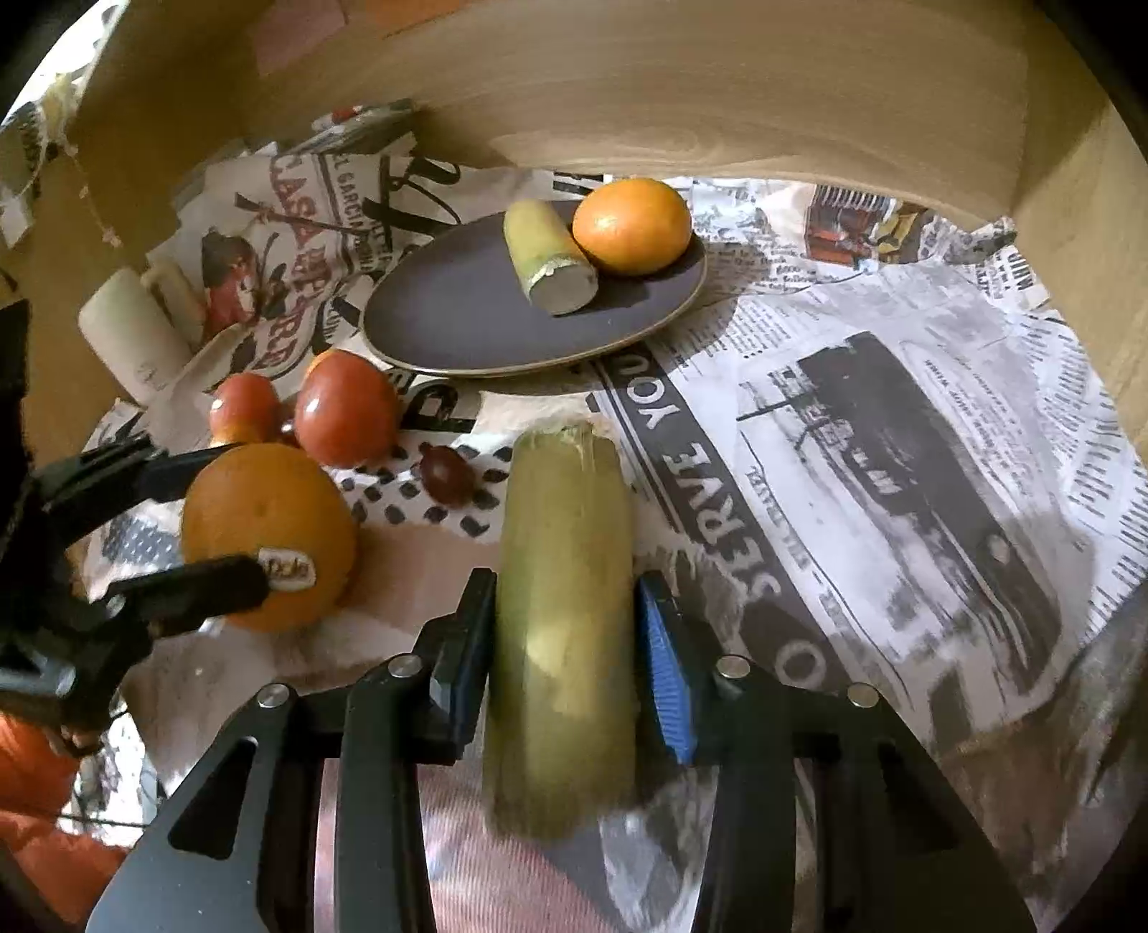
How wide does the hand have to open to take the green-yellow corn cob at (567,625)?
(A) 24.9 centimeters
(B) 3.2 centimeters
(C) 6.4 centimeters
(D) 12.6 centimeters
(B)
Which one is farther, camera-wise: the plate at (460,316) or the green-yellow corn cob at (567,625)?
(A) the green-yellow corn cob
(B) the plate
(B)
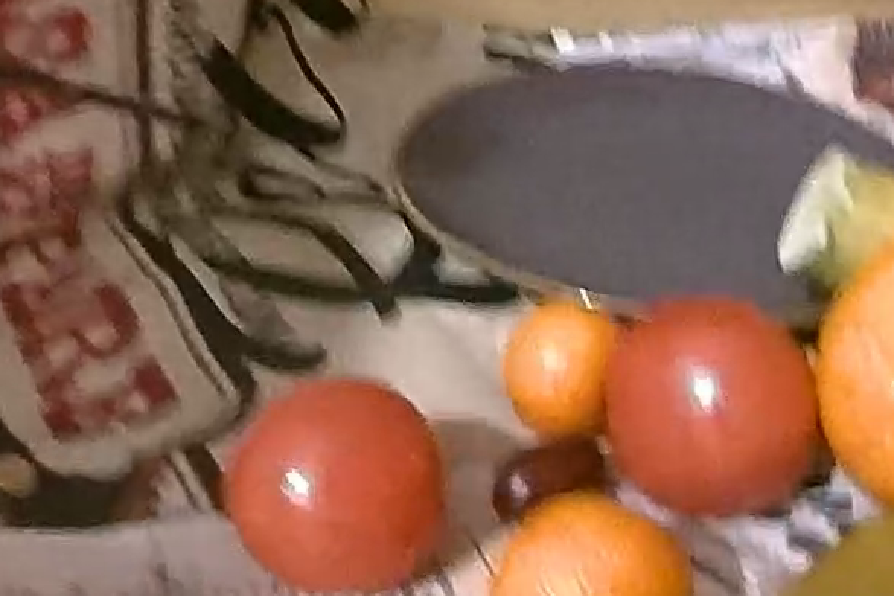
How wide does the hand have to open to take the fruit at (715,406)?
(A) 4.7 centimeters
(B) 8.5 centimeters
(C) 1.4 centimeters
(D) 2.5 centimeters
(A)
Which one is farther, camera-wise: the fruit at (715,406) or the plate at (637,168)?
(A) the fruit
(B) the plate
(B)
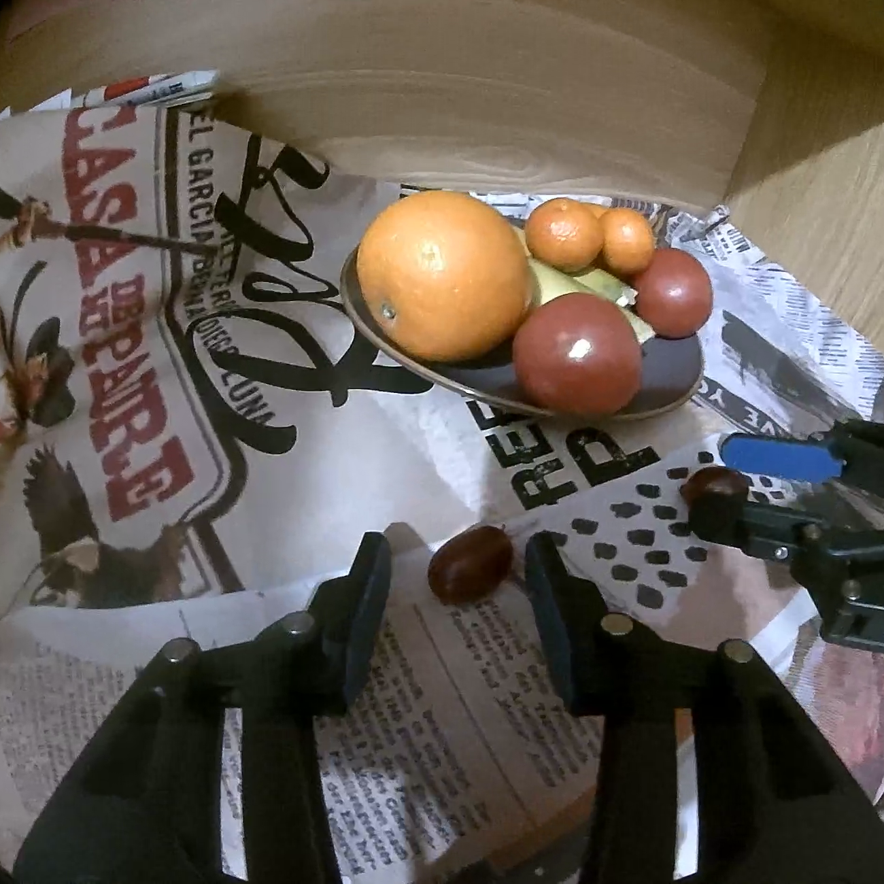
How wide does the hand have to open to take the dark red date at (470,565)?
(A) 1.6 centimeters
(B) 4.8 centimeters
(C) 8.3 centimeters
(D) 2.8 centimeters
(D)
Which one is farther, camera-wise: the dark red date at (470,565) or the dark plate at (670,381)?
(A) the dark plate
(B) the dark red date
(A)
